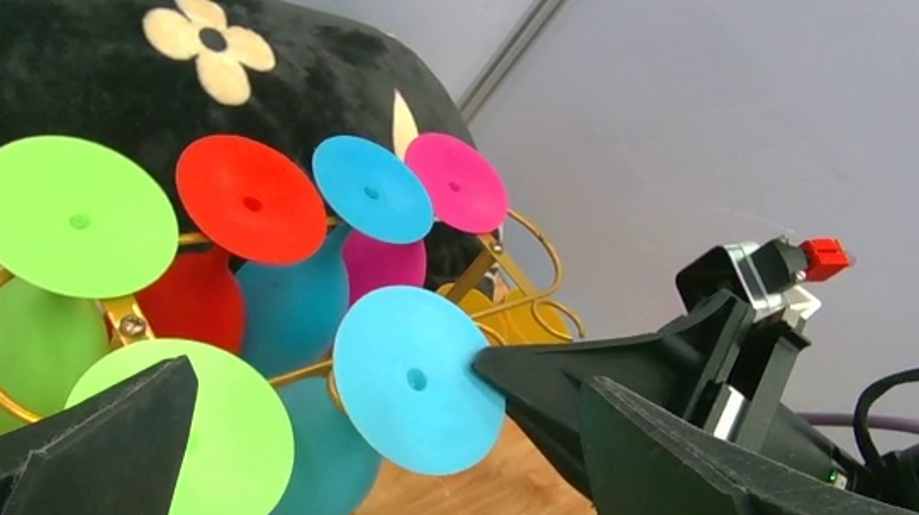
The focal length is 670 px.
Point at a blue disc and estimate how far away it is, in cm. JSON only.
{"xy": [412, 393], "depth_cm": 24.3}
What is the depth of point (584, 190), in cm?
96.6
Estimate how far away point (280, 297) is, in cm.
40.0
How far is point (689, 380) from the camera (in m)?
0.269
